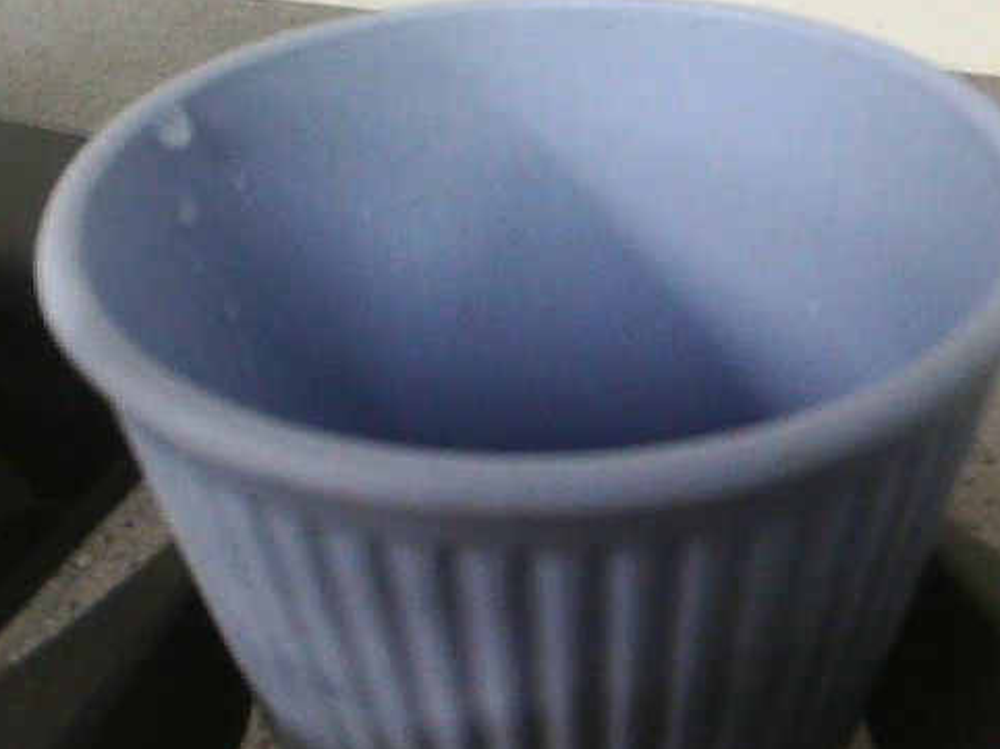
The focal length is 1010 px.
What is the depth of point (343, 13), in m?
0.391
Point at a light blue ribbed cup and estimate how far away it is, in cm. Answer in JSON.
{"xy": [544, 343], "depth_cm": 12.9}
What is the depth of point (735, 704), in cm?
6.8
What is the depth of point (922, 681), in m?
0.095
